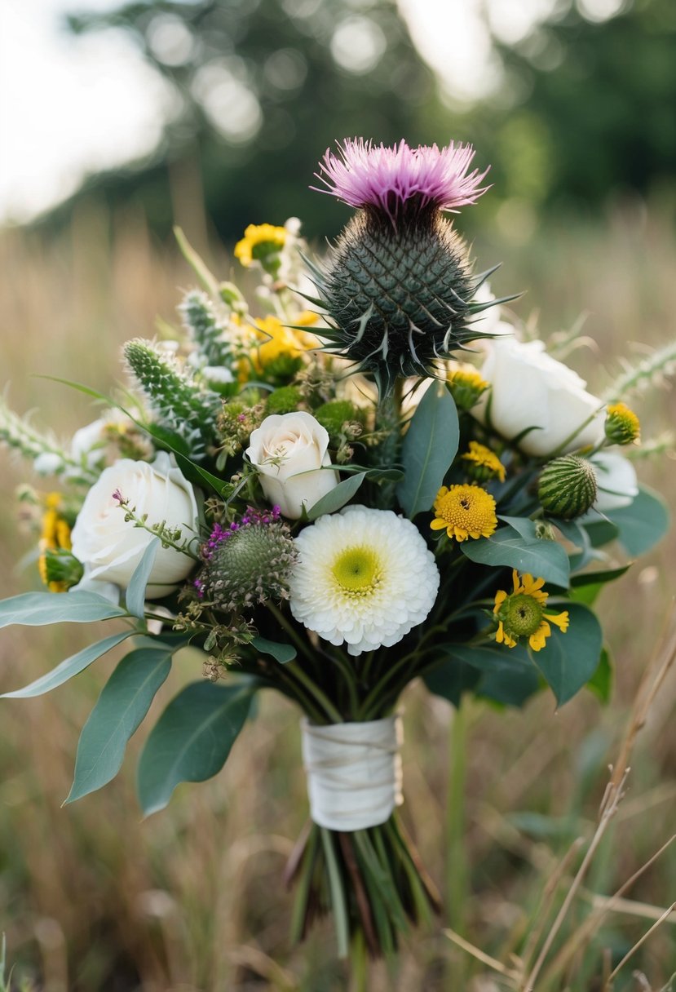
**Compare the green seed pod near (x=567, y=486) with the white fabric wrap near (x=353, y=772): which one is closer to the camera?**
green seed pod

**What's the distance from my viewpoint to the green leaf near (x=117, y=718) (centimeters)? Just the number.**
38.9

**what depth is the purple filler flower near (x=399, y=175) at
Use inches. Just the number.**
15.0

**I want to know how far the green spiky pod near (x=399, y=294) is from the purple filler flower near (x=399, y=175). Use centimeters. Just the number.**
3.7

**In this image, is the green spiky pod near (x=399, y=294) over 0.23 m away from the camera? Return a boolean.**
True

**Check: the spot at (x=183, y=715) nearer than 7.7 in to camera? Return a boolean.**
False

